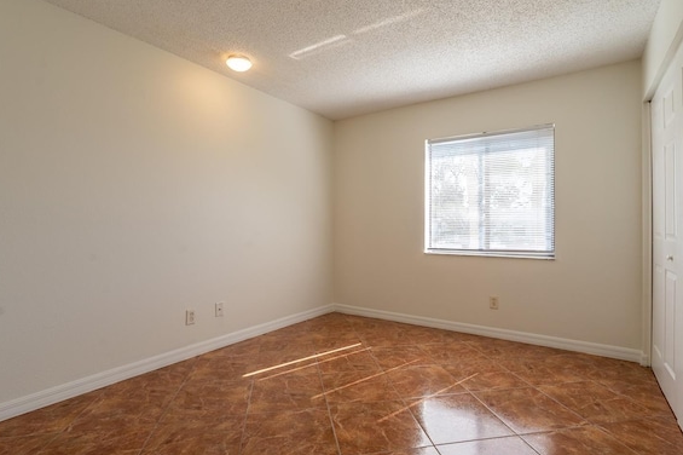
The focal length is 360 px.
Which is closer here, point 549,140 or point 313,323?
point 549,140

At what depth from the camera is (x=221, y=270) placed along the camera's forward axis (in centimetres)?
346

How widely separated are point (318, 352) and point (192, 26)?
2.79 metres

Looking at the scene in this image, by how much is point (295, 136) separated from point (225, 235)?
1.54 metres

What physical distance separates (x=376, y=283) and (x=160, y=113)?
9.59 feet

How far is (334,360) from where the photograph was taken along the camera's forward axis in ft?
10.1

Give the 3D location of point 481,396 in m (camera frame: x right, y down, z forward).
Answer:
(0.93, 1.12, 2.34)

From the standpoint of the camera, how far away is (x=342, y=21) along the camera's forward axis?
101 inches

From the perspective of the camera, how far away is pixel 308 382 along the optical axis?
2610 mm

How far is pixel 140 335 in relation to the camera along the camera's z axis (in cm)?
286

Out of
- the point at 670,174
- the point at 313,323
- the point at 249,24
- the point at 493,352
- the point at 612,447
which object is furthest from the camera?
the point at 313,323

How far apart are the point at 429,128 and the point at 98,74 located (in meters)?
3.11

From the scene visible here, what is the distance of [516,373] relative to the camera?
8.86 ft

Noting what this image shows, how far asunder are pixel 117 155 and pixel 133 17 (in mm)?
965

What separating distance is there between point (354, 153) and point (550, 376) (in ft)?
10.6

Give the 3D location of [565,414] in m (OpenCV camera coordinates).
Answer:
(1.33, 1.11, 2.08)

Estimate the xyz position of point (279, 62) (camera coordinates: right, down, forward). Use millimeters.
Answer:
(-537, -1450, 3202)

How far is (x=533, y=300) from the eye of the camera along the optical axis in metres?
3.42

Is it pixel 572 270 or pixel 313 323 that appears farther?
pixel 313 323

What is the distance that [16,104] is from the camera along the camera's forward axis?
2.27 m

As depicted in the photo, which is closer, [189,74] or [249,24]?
[249,24]

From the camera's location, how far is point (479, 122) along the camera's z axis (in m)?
3.76

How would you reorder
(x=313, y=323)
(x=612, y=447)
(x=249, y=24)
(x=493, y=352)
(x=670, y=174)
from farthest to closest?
(x=313, y=323) > (x=493, y=352) > (x=249, y=24) > (x=670, y=174) > (x=612, y=447)
